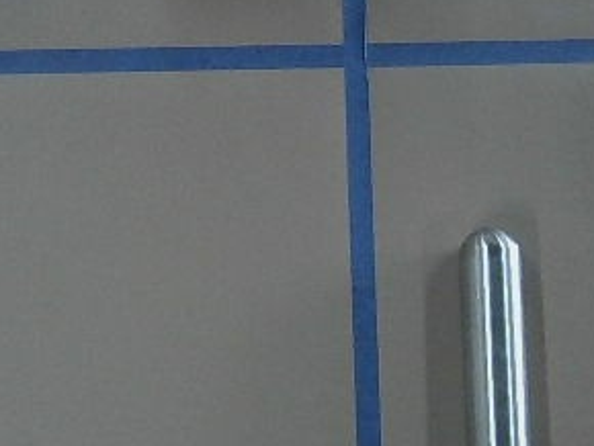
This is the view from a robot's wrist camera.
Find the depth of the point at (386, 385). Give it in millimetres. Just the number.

379

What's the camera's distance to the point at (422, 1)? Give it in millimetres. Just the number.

398

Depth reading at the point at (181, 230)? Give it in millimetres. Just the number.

383

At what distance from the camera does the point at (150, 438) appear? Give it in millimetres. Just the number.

373

